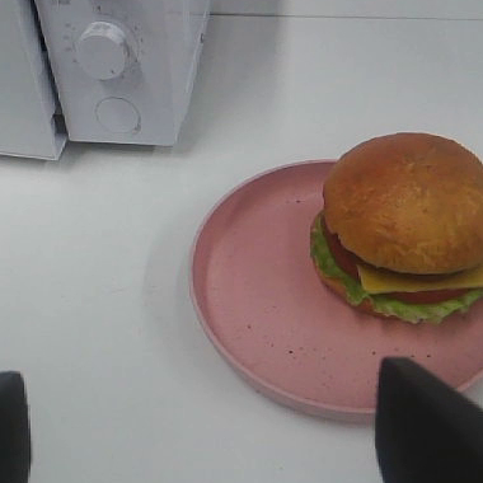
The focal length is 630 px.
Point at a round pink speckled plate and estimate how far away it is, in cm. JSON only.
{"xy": [310, 351], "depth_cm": 41.0}
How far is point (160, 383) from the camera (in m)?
0.403
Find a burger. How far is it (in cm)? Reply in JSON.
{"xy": [409, 224], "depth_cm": 36.5}
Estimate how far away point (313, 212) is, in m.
0.490
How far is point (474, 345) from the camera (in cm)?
39.8
